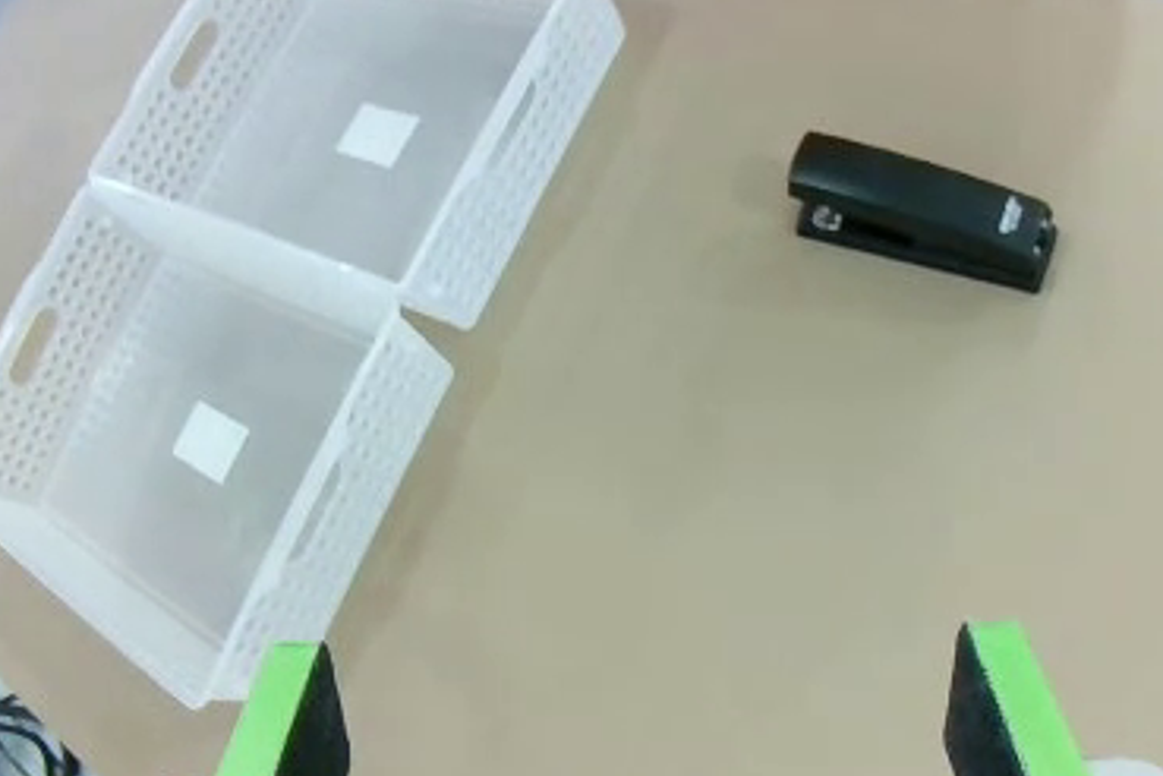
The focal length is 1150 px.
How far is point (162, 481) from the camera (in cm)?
63.7
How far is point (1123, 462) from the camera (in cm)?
43.7
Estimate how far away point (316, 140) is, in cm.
69.5
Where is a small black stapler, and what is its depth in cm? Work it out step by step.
Location: (868, 200)
Endpoints: (788, 179), (1054, 246)
Size in the image = sqrt((1054 - 788)^2 + (246 - 179)^2) = 274 px
Physical size: about 11.8 cm
Distance from the camera = focal length * physical size / size in the image = 1150 * 11.8 / 274 = 49.5 cm
